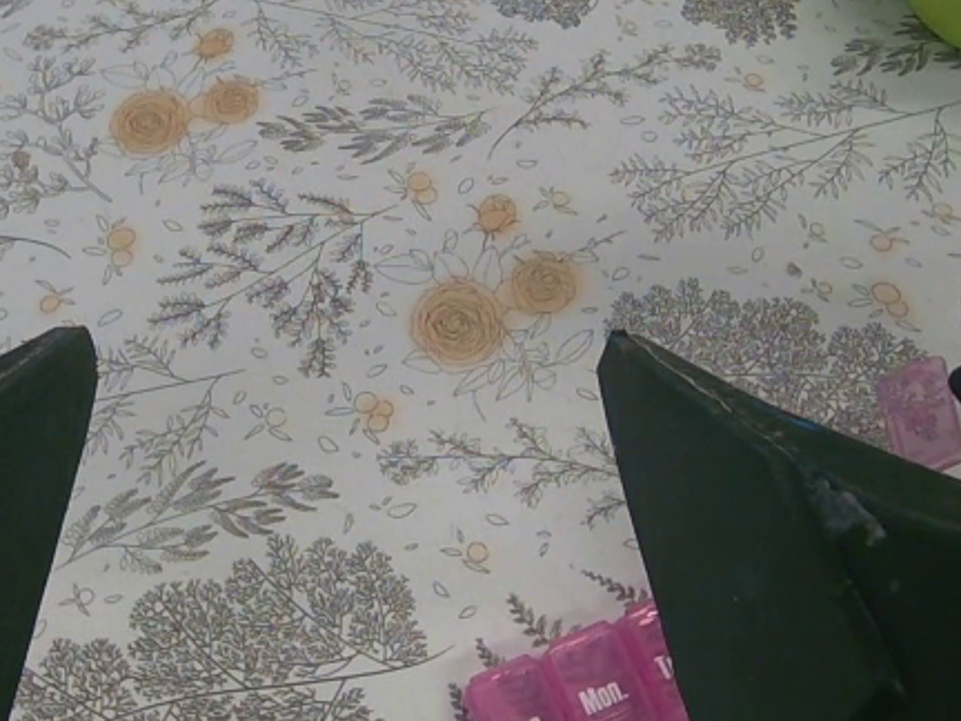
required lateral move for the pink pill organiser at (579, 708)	right
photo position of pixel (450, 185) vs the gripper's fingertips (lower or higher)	higher
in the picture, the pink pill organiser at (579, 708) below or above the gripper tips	below
